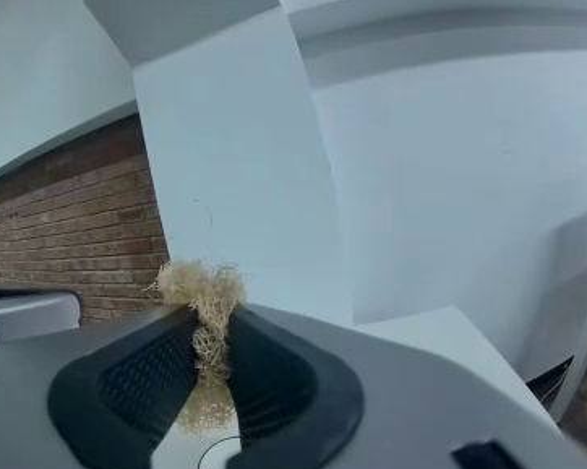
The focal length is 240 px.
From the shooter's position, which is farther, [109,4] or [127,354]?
[109,4]

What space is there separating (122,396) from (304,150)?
0.476 m

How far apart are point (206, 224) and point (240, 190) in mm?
114

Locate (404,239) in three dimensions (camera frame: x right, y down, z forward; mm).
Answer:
(317, 20, 721)

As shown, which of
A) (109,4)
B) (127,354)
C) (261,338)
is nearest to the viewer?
(127,354)

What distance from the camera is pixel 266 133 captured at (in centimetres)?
46.8

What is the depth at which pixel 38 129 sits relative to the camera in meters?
0.498

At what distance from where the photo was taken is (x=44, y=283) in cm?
82.5

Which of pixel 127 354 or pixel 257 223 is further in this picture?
pixel 257 223

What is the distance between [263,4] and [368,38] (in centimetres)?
34.4

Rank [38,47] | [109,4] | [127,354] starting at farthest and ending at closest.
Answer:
[38,47]
[109,4]
[127,354]

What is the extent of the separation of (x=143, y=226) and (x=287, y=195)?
555mm

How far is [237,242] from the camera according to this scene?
0.536 metres

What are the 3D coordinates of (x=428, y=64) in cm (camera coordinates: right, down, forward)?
(42.0, -44.8, 59.3)

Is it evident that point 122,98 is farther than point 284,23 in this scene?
Yes

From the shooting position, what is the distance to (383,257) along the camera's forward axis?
28.92 inches

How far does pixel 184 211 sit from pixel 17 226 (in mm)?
1151

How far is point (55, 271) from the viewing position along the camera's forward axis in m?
0.804

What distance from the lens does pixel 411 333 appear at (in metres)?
0.531

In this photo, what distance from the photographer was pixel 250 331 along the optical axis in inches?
3.75

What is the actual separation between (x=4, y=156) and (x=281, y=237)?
1.188 m

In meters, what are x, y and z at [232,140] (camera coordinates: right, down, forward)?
(-0.121, -0.195, 0.473)

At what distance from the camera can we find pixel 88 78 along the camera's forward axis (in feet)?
1.524
